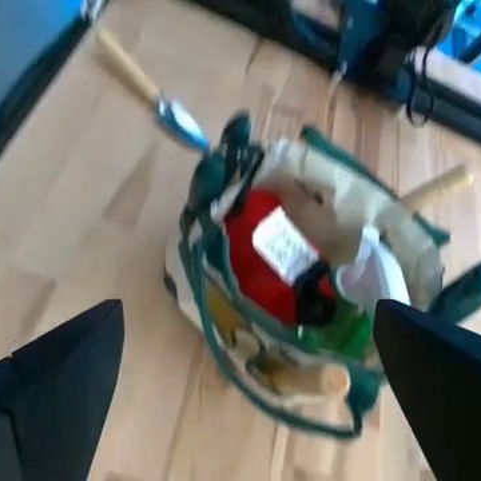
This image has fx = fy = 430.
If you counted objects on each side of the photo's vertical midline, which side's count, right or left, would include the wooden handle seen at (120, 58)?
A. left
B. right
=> A. left
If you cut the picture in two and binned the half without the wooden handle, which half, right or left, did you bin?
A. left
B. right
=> B. right
